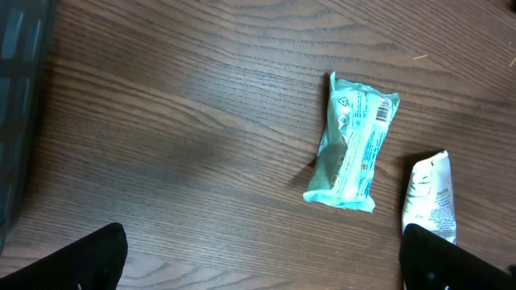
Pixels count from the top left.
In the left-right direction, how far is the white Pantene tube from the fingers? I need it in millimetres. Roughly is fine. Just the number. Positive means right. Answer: 191
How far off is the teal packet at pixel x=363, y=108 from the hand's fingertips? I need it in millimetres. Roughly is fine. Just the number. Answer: 187
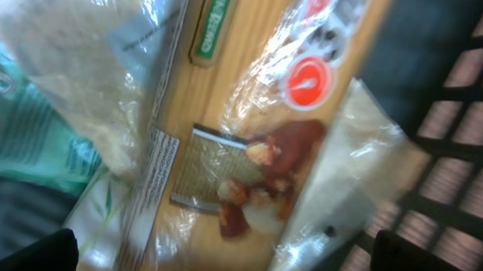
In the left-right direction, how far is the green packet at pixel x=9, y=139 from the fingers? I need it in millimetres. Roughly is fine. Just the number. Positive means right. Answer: -98
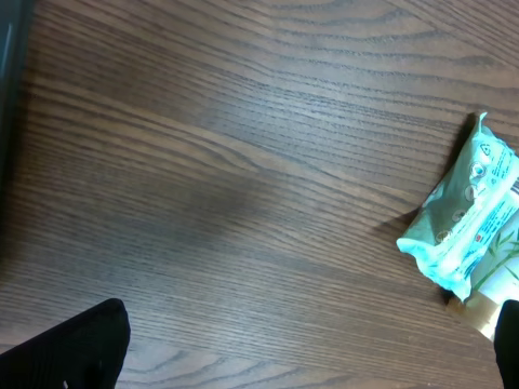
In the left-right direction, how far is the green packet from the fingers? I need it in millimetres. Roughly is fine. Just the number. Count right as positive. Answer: 129
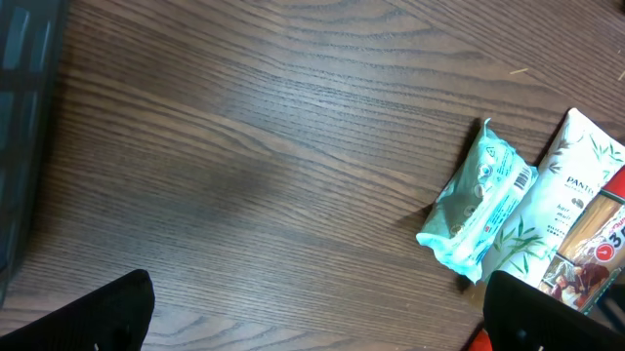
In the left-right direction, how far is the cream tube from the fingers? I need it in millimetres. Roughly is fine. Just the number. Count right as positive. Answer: 246
